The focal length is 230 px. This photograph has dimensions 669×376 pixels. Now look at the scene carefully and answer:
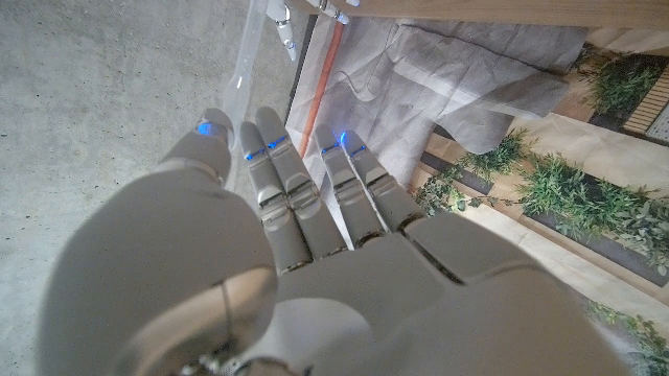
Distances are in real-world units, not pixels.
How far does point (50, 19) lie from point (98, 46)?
7.3cm

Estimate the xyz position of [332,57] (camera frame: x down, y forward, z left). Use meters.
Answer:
(-0.437, 0.822, -0.013)

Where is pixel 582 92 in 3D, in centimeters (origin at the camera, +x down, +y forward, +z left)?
(-17.2, 43.5, -47.0)

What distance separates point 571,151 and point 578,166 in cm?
2.8

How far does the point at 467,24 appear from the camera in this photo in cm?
55.9

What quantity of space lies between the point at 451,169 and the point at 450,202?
0.246ft

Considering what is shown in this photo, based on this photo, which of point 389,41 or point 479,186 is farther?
point 389,41

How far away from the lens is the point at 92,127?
0.59m

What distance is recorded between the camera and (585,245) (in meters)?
0.45

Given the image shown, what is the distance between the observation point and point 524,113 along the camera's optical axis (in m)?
0.49

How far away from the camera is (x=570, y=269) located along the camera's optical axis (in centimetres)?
46.0

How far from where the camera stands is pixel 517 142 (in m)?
0.49

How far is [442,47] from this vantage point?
0.60 m

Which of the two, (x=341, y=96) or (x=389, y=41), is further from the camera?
(x=341, y=96)

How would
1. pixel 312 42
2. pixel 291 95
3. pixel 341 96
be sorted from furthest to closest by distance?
pixel 291 95
pixel 312 42
pixel 341 96

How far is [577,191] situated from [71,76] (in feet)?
3.56

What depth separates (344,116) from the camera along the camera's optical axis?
0.79m
